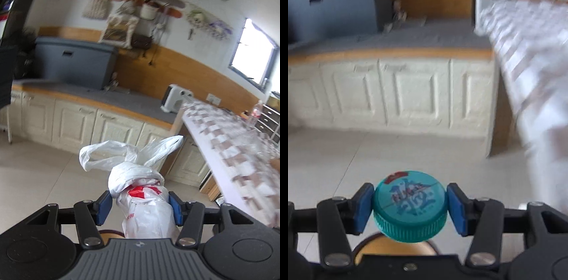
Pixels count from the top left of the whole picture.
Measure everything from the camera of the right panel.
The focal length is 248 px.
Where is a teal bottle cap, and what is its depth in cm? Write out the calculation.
Position in the image: (410, 206)
Edges: (372, 206), (446, 206)
Apparent size = 446 - 372 = 74 px
True size ≈ 3.8 cm
Distance = focal length · true size / apparent size = 248 · 3.8 / 74 = 12.7 cm
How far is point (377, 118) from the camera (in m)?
1.399
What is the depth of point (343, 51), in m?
1.160
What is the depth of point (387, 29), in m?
1.342
